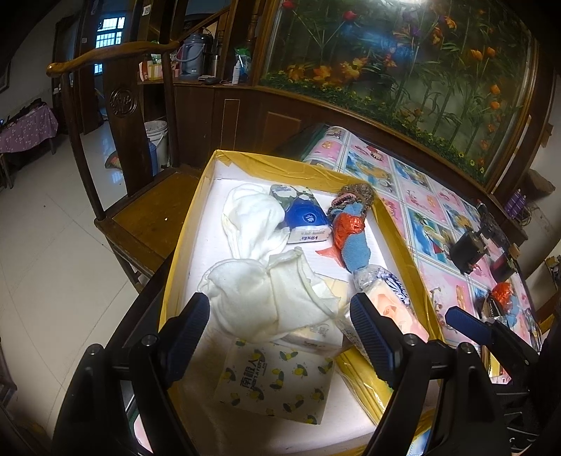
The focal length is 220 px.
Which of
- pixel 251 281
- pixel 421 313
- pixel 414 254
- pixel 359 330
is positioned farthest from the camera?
pixel 414 254

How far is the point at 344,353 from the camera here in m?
0.152

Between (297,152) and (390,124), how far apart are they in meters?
1.087

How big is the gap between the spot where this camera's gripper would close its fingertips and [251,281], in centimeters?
2.2

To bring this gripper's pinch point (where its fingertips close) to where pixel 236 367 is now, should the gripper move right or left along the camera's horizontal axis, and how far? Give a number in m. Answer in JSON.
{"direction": "left", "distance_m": 0.028}

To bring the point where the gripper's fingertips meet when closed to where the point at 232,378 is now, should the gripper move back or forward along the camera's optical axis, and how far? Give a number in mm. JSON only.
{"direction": "back", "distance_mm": 18}

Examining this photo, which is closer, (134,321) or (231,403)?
(231,403)

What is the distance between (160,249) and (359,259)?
1.635 feet

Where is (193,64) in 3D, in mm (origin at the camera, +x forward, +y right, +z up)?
(1010, -582, 1155)

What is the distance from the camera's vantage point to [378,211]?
281 millimetres

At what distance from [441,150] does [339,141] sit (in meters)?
1.111

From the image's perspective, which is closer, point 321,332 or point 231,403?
point 231,403

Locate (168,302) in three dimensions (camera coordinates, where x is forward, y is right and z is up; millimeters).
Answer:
(119, -71, -42)

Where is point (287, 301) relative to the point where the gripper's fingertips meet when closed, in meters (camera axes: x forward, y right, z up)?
(0.011, 0.005, -0.009)

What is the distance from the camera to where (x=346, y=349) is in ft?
0.509

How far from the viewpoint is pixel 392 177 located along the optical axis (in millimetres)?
475

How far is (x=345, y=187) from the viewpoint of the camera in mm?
295

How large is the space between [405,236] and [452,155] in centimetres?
132.0

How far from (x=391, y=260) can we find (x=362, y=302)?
0.566 feet

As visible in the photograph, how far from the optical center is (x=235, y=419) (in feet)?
0.316

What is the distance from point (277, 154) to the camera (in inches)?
16.39

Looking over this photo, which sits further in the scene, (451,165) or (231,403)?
(451,165)

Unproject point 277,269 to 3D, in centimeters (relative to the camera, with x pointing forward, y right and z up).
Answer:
(15.2, -0.2, -2.4)

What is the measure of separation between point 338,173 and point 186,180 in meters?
0.620

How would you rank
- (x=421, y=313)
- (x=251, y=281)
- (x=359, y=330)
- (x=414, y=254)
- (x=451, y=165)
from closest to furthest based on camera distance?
(x=359, y=330), (x=251, y=281), (x=421, y=313), (x=414, y=254), (x=451, y=165)

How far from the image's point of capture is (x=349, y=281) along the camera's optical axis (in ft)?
0.722

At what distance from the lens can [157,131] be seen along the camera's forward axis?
1.359 m
